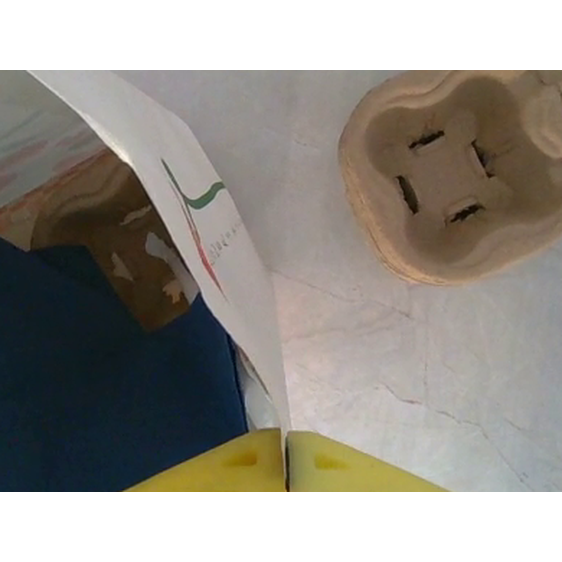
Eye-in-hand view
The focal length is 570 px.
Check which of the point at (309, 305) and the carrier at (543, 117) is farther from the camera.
the point at (309, 305)
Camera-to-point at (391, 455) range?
approximately 35.9 centimeters
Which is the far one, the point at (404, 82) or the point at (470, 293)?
the point at (470, 293)
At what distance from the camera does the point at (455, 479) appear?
approximately 36.0 centimeters
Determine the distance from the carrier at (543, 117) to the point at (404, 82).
approximately 6.9 centimeters
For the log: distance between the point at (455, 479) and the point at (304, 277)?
approximately 15.8 centimeters
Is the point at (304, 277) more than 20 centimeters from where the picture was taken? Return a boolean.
true
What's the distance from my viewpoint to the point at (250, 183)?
approximately 34.9 centimeters
